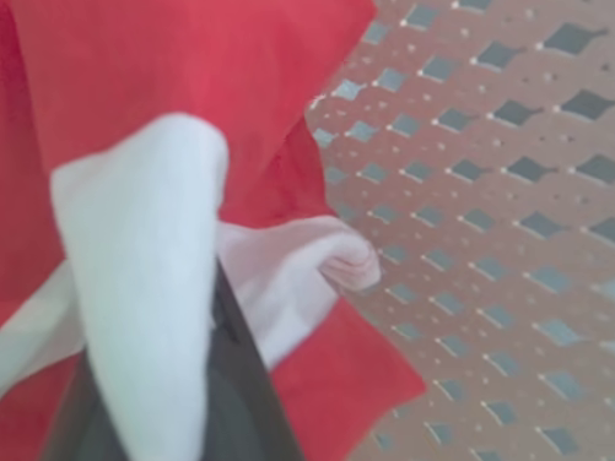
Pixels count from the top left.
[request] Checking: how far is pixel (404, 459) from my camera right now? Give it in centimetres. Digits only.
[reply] 17.0
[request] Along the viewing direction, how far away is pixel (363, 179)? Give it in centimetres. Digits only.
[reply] 16.6
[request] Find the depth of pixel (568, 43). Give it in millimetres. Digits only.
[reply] 109
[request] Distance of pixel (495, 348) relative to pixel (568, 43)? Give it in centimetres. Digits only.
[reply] 7.3
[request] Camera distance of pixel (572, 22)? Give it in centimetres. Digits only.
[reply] 10.6
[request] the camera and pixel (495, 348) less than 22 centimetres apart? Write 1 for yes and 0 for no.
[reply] 1
